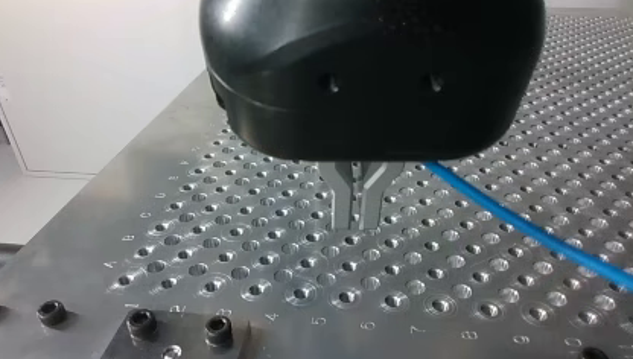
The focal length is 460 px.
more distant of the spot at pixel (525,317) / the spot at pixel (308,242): the spot at pixel (308,242)
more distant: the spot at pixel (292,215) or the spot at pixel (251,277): the spot at pixel (292,215)
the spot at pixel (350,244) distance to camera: 23.2 centimeters
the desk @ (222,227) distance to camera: 24.5 centimeters
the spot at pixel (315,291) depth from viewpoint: 20.3 centimeters
